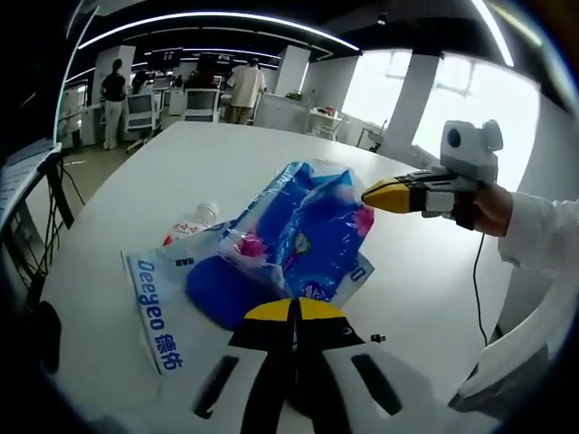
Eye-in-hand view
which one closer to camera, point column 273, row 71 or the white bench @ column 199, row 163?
The white bench @ column 199, row 163.
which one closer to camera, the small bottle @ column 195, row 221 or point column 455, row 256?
The small bottle @ column 195, row 221.
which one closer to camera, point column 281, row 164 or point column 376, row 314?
Point column 376, row 314.
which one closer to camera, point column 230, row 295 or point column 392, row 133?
Point column 230, row 295.
